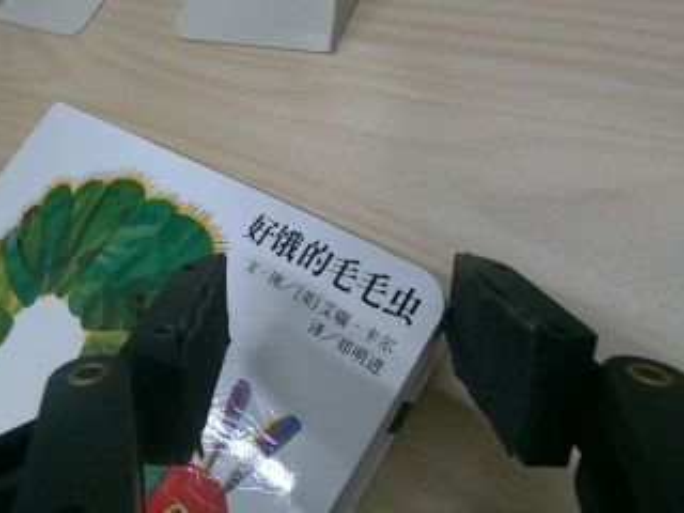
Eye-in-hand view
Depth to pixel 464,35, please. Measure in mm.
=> Around 159 mm
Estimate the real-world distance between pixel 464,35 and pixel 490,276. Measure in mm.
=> Around 107 mm
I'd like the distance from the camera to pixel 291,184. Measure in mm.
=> Around 157 mm
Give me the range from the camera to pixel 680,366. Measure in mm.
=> Around 111 mm
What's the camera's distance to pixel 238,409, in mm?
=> Around 107 mm
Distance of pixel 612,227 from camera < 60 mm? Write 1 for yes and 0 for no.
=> 0
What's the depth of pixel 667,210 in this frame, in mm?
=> Around 124 mm
